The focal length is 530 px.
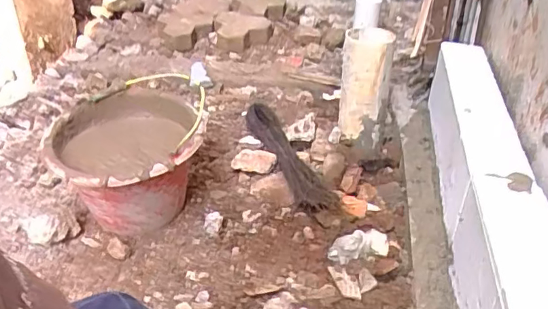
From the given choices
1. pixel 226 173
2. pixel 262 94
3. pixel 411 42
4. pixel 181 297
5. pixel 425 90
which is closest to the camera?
pixel 181 297

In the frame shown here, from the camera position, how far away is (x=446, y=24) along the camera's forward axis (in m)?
1.391

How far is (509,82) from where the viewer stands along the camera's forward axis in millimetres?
1129

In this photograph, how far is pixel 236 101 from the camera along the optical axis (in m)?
1.596

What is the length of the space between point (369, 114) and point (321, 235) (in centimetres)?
36.5

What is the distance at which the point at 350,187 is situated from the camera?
1.228 metres

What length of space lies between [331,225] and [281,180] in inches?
6.74

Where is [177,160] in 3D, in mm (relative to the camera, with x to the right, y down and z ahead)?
(-173, 10, 948)

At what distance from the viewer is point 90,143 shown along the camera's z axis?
1.089 metres

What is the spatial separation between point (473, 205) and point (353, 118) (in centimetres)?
52.8

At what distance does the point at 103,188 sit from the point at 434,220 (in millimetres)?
655

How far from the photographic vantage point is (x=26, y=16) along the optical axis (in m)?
1.690

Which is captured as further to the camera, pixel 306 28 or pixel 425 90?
pixel 306 28

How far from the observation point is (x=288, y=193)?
1.168m

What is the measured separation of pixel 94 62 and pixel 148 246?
101.5cm

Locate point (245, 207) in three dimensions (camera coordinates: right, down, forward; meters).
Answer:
(-0.063, 0.115, 1.141)

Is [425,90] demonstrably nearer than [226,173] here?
No

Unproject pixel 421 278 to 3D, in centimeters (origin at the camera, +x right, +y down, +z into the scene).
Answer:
(27.1, 22.7, 96.7)

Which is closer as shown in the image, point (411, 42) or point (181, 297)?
point (181, 297)

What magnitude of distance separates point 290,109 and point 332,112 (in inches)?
6.36

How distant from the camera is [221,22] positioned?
2010 mm

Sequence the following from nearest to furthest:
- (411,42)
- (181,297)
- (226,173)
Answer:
1. (181,297)
2. (226,173)
3. (411,42)

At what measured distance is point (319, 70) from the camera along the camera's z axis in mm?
1811
